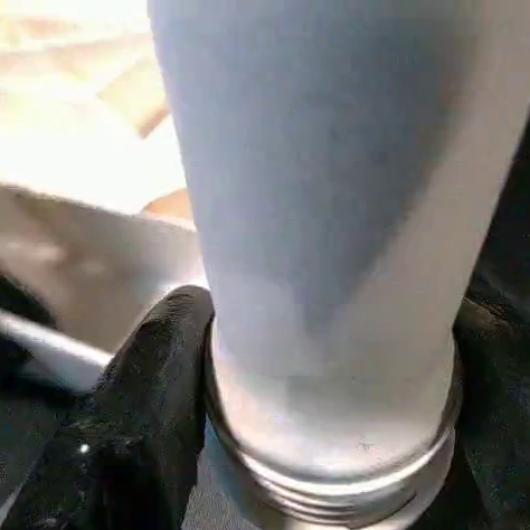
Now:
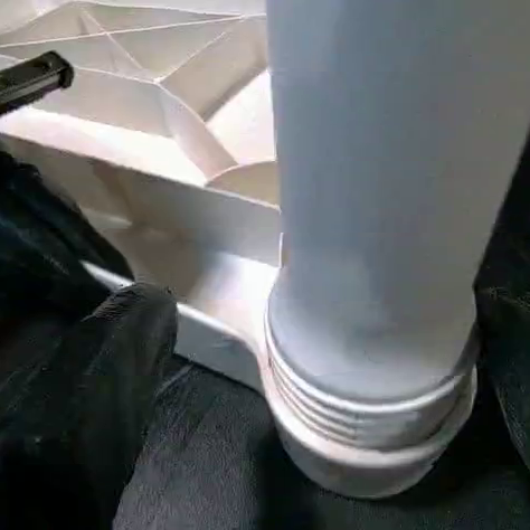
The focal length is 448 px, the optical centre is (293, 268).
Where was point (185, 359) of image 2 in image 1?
hidden
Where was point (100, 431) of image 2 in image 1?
on the gripper
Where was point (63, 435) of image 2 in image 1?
on the gripper
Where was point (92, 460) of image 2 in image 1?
on the gripper
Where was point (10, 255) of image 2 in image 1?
out of view
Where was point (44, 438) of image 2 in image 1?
on the gripper
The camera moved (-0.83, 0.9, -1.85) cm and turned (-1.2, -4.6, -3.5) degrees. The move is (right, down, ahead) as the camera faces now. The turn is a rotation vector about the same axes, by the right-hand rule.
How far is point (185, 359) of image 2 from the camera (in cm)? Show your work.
Same point in image 1: hidden, so can't triangulate
Depth ≈ 17.1 cm
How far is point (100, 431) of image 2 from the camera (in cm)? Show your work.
Same point in image 1: it moves with the camera, so can't triangulate
Depth ≈ 6.0 cm
